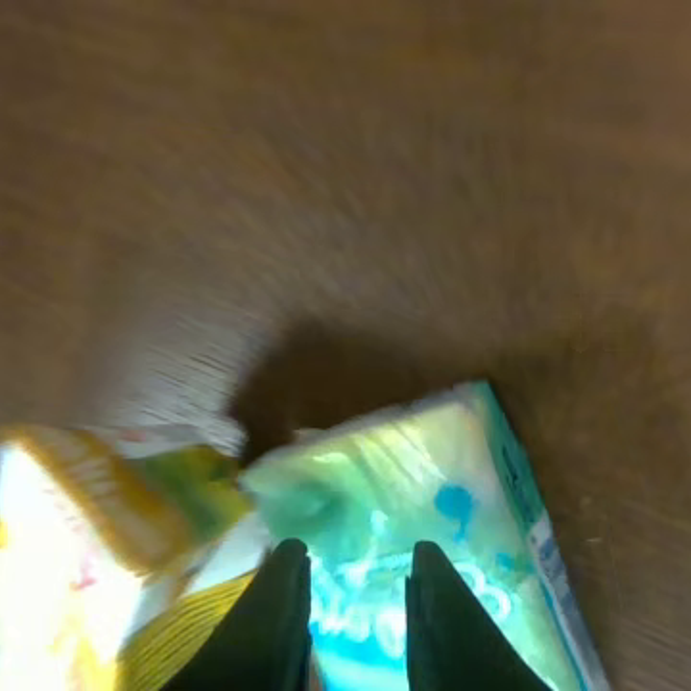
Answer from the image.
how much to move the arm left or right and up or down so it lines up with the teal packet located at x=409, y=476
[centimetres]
1.0 centimetres right / 0.1 centimetres up.
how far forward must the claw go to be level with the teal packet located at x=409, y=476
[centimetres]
2.2 centimetres.
